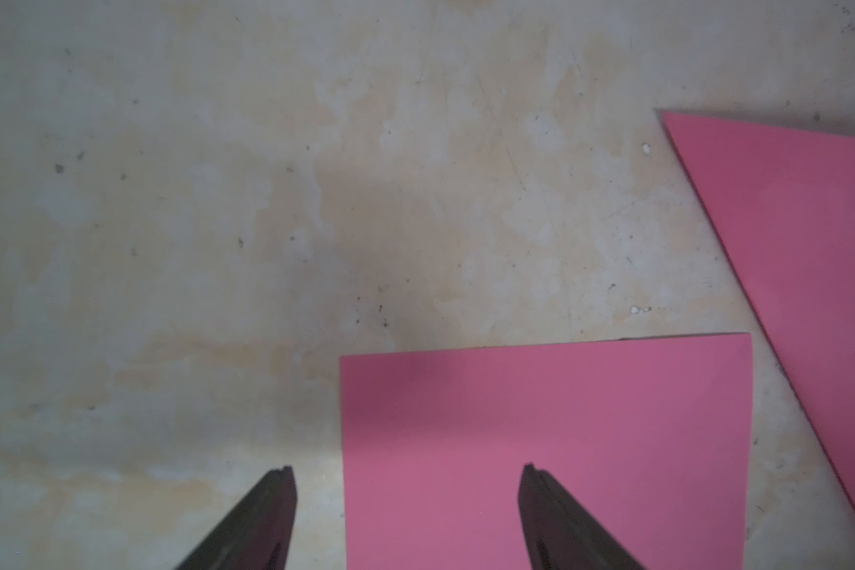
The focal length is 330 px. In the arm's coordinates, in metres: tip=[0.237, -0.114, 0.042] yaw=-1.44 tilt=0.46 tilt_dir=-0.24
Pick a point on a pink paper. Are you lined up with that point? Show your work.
Pink paper: pixel (626, 414)
Where the gripper would land: (379, 424)
Gap right in the picture ≈ 0.108 m
Gap up in the picture ≈ -0.003 m
Picture right, in the arm's axes = (cos(yaw), sin(yaw)) = (cos(-1.44), sin(-1.44)) = (0.130, -0.991)
Picture up, in the arm's axes = (-sin(yaw), cos(yaw)) = (0.991, 0.130)
Move = gap right × picture right + gap up × picture up = 0.108 × (0.130, -0.991) + (-0.003) × (0.991, 0.130) = (0.011, -0.107) m
New position = tip + move = (0.237, -0.114) + (0.011, -0.107) = (0.248, -0.221) m
Length of the move = √(0.011² + (-0.107)²) = 0.108 m
Lined up (within 0.02 m)? 0.108 ≥ 0.02, so no
